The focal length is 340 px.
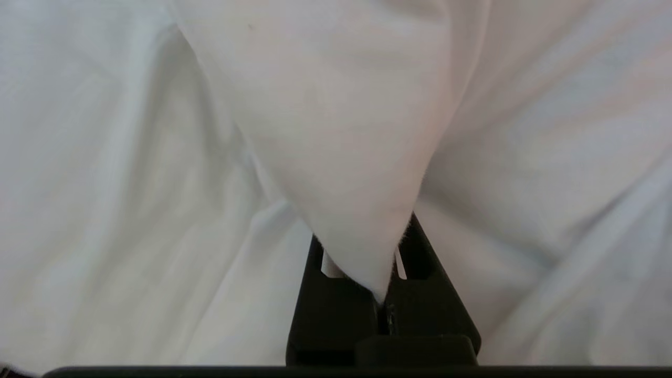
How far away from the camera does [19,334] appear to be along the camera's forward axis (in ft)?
0.512

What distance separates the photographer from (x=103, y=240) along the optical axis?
5.95 inches

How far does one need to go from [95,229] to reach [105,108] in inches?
2.09

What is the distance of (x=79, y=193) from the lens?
0.145 meters

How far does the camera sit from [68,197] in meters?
0.144

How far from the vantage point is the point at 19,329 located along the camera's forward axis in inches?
6.11

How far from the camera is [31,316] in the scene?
0.155m

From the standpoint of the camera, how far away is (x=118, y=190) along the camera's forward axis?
0.477 ft

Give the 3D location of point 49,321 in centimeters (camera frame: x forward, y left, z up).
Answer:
(15.7, 13.5, -6.1)

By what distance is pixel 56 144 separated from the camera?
0.138 metres

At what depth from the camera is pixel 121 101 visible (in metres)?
0.138

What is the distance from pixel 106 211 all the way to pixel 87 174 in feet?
0.058

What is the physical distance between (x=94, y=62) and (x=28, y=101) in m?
0.029

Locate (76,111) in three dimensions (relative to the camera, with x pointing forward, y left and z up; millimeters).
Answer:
(136, 106, 32)

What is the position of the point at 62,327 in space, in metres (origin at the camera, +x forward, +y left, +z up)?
(0.160, 0.131, -0.065)

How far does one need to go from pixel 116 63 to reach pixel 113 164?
4.1cm

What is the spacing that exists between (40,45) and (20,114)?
2.8cm
